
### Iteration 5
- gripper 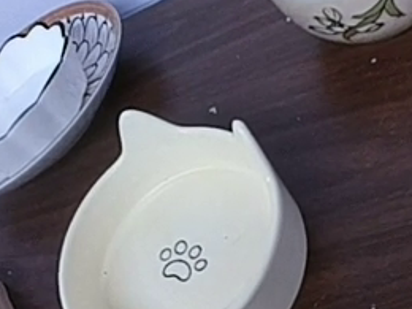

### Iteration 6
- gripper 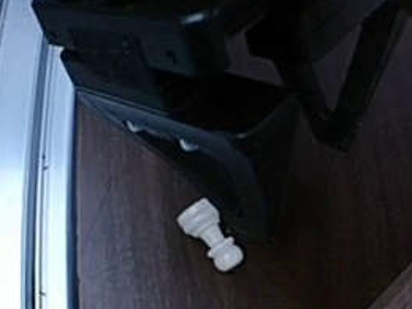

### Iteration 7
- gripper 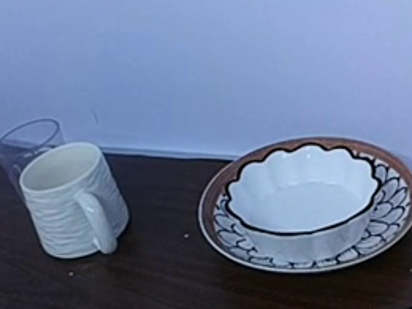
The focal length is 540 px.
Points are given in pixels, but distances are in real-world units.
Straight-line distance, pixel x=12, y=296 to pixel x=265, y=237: 27.0 centimetres.
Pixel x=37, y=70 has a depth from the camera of 75.6 centimetres.
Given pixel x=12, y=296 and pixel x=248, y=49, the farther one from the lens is pixel x=248, y=49.
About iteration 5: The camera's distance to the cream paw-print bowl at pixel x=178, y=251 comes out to 28.1 centimetres.
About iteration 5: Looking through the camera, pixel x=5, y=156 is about 36.5 centimetres away.
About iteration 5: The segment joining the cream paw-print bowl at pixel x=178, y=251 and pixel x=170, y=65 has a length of 16.9 centimetres.
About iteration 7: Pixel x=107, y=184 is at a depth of 53.7 centimetres.
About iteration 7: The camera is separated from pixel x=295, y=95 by 59.3 centimetres.
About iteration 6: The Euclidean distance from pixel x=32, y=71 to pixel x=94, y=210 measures 7.7 centimetres.
